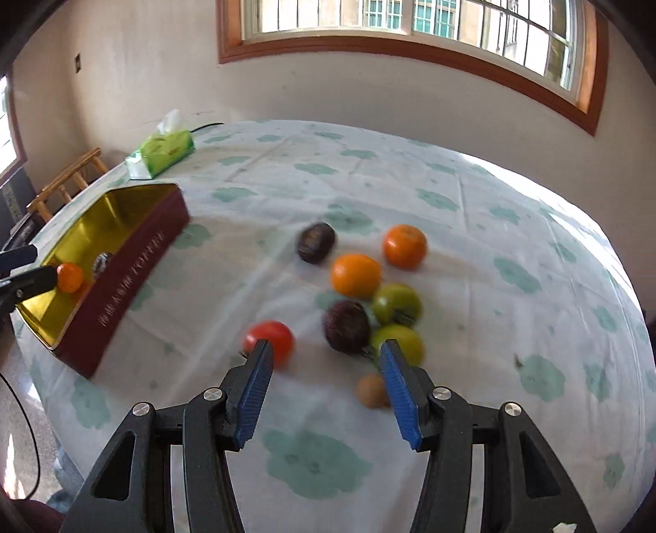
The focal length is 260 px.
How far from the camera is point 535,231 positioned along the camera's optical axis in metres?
0.295

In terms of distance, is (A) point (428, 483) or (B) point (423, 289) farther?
(B) point (423, 289)

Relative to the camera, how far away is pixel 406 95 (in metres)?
0.693

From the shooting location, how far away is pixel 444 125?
0.710m

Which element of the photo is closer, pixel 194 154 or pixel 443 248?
pixel 443 248

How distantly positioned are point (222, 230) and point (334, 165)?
207 millimetres

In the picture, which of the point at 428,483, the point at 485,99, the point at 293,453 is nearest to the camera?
the point at 428,483

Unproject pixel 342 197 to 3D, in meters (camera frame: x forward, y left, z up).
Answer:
(0.311, -0.019, 0.087)

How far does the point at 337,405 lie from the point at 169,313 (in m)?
0.159

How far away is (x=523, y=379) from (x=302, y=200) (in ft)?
0.990

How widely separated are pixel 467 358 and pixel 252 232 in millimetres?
237

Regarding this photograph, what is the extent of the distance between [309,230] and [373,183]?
0.536 feet

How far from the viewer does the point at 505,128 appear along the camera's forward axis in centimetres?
61.4

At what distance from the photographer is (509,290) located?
0.214 metres

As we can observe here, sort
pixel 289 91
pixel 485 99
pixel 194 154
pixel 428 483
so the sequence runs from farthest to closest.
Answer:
pixel 289 91
pixel 485 99
pixel 194 154
pixel 428 483

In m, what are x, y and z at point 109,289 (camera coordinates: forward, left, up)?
(0.162, 0.193, -0.017)

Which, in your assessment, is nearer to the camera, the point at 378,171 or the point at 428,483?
the point at 428,483

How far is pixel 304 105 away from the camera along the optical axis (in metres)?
0.840

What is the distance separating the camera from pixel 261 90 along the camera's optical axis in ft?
2.754

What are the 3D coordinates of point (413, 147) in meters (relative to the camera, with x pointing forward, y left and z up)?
(0.468, -0.177, 0.250)

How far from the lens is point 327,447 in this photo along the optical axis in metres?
0.127

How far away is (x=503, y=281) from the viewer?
0.730 feet

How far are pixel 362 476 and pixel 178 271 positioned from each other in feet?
0.777
